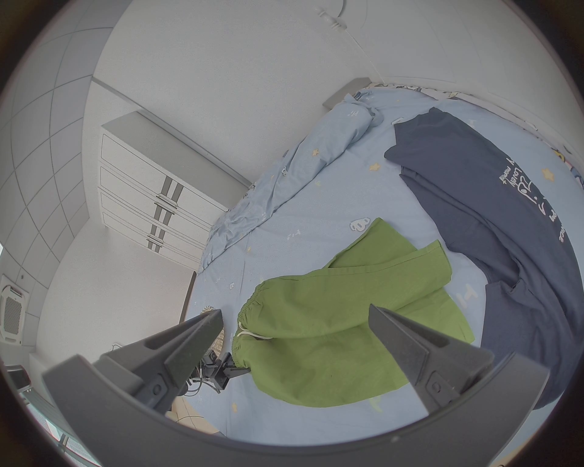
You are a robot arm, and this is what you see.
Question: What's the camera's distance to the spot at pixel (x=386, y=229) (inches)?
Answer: 11.1 inches.

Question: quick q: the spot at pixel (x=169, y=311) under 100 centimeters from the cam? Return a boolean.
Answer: False

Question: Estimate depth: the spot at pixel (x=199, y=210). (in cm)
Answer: 139.6 centimeters.

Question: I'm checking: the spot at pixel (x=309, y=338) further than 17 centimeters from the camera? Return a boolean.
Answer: True

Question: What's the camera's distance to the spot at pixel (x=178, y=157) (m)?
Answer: 1.197 meters.

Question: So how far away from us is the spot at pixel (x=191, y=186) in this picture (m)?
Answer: 1.201 meters.

